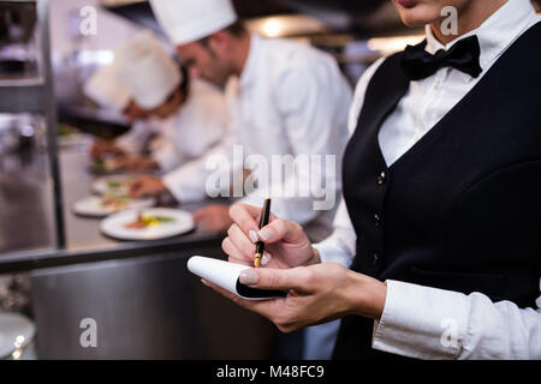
<question>Estimate how far from the lens the black bow tie is.
A: 733 mm B: 1098 mm</question>
<answer>B</answer>
<question>For this image, determine the depth of the notepad.
A: 2119 mm B: 3123 mm C: 976 mm D: 1438 mm</question>
<answer>C</answer>
<question>How far does the camera sit from the white plate at x=152, y=232?
A: 192 mm B: 400 mm C: 1743 mm D: 835 mm</question>
<answer>C</answer>
<question>What's the depth of the spot at x=519, y=207 in this frame?
A: 2400 mm B: 1584 mm C: 1045 mm</question>
<answer>C</answer>
<question>What is the distance between the camera and the pen at x=261, y=226?
A: 1090 mm B: 248 mm C: 520 mm D: 2285 mm</question>
<answer>A</answer>
<question>Distance of the chef hat at x=147, y=70 from the lens?
A: 1343 mm B: 2660 mm C: 5269 mm D: 10438 mm</question>
<answer>B</answer>
<question>If I'm looking through this camera, how far away is the spot at x=379, y=90?
A: 566 mm B: 840 mm C: 1248 mm D: 381 mm</question>
<answer>C</answer>
<question>Which lies at a shorter distance from the camera: the spot at x=197, y=237 or the spot at x=473, y=305?
A: the spot at x=473, y=305 B: the spot at x=197, y=237</question>
<answer>A</answer>
